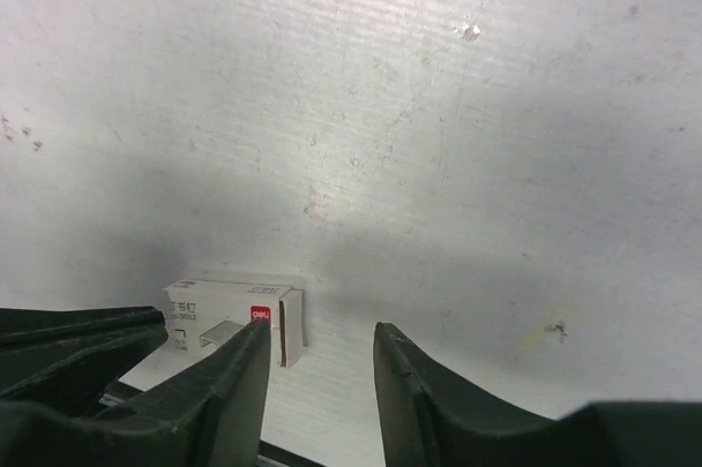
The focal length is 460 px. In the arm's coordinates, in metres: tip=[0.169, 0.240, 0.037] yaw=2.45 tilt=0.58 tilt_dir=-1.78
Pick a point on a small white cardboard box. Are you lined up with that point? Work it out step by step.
Small white cardboard box: pixel (208, 309)
Spot straight below the gripper: (349, 289)
Gap right in the image ≈ -0.055 m
Gap up in the image ≈ -0.009 m
Image right, in the arm's axes = (cos(yaw), sin(yaw)) = (cos(2.45), sin(2.45)) = (-0.770, 0.638)
Image up, in the arm's axes = (-sin(yaw), cos(yaw)) = (-0.638, -0.770)
Move = gap right * image right + gap up * image up = -0.055 * (-0.770, 0.638) + (-0.009) * (-0.638, -0.770) = (0.048, -0.028) m
Goal = tip + move = (0.169, 0.240) + (0.048, -0.028) = (0.217, 0.212) m
Length of the move = sqrt(0.048^2 + (-0.028)^2) = 0.056 m
Lined up (within 0.02 m)? 0.056 >= 0.02, so no
